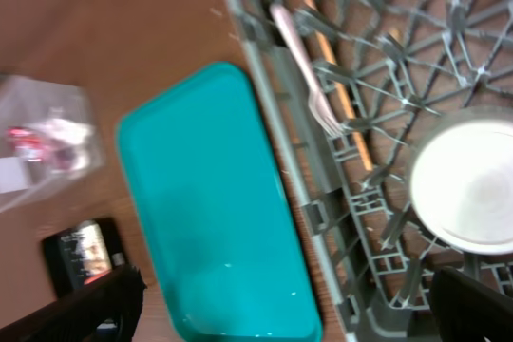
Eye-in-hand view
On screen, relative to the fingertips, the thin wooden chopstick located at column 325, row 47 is higher.
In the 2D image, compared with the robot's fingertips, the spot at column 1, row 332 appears lower.
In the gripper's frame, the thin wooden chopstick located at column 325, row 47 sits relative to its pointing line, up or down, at 0.055 m up.
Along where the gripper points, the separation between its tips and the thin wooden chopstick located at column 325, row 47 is 0.272 m.
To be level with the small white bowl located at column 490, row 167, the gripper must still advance 0.121 m.
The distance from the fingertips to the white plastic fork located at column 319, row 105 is 0.266 m.
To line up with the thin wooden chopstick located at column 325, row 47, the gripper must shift right.
